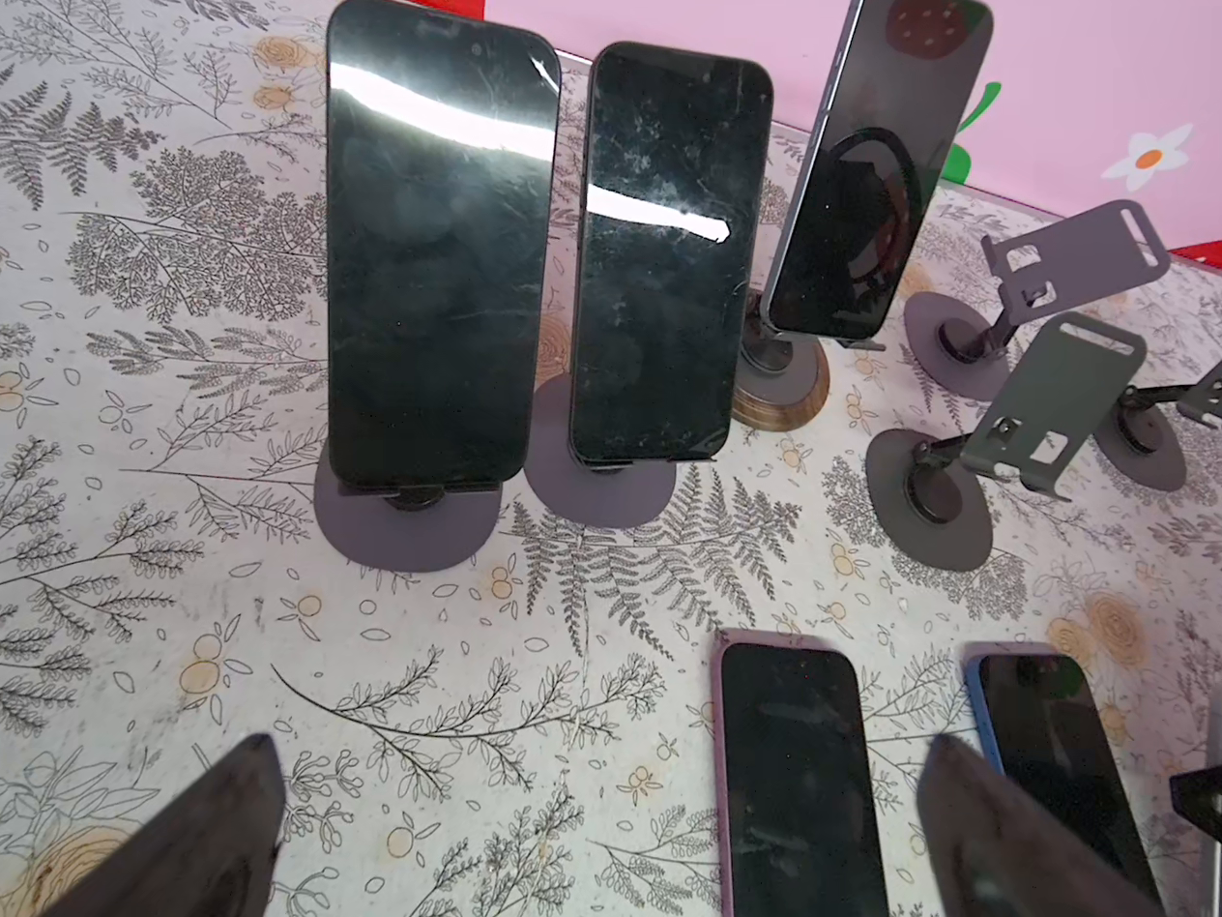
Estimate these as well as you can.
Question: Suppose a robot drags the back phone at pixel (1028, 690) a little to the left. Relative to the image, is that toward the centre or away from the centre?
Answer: Toward the centre.

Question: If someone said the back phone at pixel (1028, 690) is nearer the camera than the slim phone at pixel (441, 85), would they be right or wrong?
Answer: Wrong.

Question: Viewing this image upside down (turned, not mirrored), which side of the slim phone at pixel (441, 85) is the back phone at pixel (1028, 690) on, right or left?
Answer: Left.

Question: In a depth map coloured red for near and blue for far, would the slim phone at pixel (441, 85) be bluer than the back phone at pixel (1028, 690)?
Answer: No.

